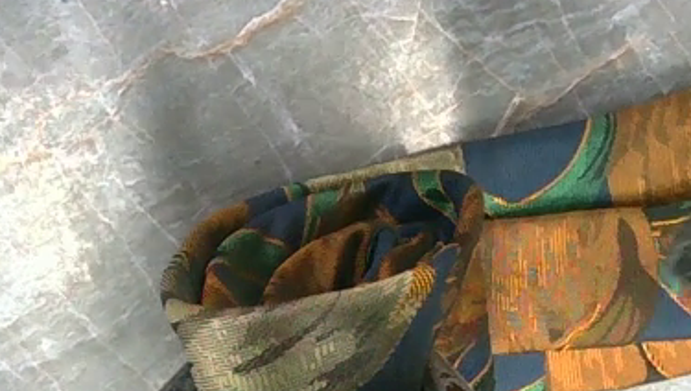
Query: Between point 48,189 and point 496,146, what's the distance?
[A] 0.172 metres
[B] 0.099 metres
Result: [B] 0.099 metres
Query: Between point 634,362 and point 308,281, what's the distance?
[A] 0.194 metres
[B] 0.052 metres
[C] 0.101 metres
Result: [C] 0.101 metres
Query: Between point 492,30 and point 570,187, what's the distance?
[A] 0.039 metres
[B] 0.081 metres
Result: [A] 0.039 metres
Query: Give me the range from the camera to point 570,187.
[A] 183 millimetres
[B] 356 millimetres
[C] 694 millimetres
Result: [A] 183 millimetres
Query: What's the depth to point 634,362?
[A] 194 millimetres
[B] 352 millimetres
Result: [A] 194 millimetres
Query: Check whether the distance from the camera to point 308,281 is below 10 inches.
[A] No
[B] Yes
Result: [B] Yes
